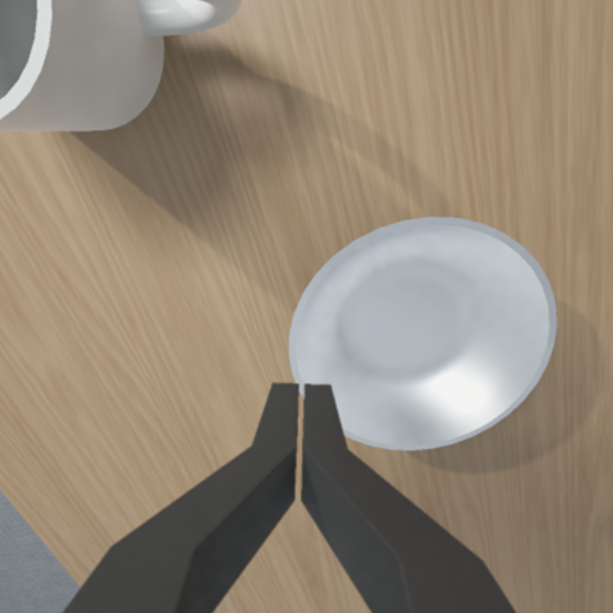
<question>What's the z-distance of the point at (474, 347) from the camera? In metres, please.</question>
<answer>0.204 m.</answer>
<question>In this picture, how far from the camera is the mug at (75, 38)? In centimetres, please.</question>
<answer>10.3 cm.</answer>
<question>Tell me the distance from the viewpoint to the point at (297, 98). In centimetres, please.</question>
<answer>16.8 cm.</answer>
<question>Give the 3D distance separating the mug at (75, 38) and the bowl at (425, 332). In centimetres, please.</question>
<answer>17.5 cm.</answer>
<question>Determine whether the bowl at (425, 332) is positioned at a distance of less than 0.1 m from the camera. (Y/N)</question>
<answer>N.</answer>
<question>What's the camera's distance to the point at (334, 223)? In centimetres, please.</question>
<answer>18.8 cm.</answer>
